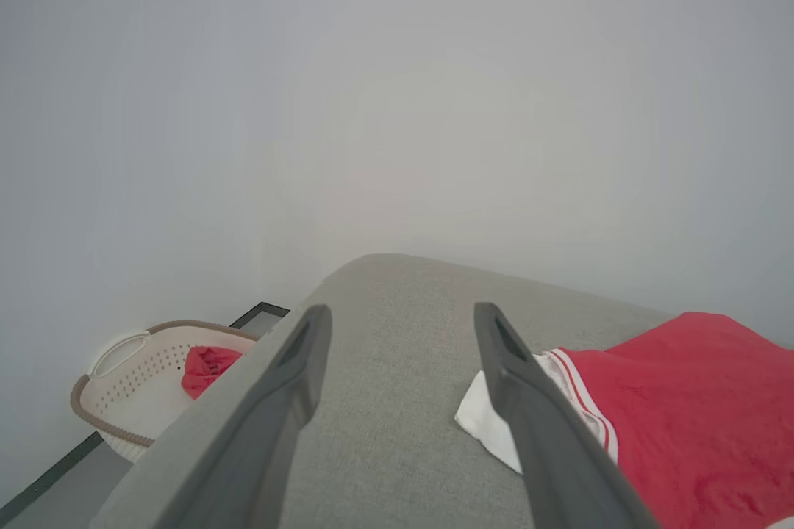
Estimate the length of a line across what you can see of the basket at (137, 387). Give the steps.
Physical size ≈ 26.2 cm
Endpoints: (96, 429), (203, 322)
Apparent size = √((203 - 96)² + (429 - 322)²) = 151 px
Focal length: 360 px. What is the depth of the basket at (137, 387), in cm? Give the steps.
Distance = focal length × physical size / apparent size = 360 × 26.2 / 151 = 62.5 cm
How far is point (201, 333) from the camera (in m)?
0.72
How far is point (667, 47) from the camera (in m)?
0.49
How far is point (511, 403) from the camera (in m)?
0.08
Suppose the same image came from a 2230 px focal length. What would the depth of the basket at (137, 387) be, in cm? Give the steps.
Distance = focal length × physical size / apparent size = 2230 × 26.2 / 151 = 386.9 cm
